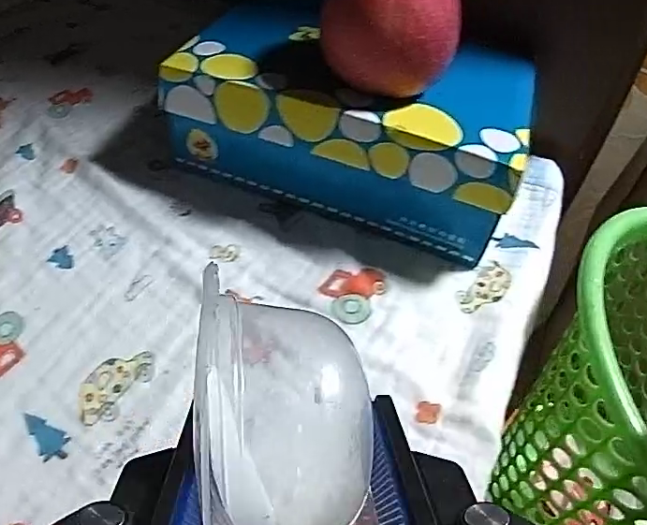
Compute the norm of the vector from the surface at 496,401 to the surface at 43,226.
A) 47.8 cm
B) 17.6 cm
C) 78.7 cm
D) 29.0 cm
D
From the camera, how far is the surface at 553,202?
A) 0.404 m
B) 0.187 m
A
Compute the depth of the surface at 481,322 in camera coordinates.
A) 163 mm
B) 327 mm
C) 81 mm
B
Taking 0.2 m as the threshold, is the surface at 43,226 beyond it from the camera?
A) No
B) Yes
B
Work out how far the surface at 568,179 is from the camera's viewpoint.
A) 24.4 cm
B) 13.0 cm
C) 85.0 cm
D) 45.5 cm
D
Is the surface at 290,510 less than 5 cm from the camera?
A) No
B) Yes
A
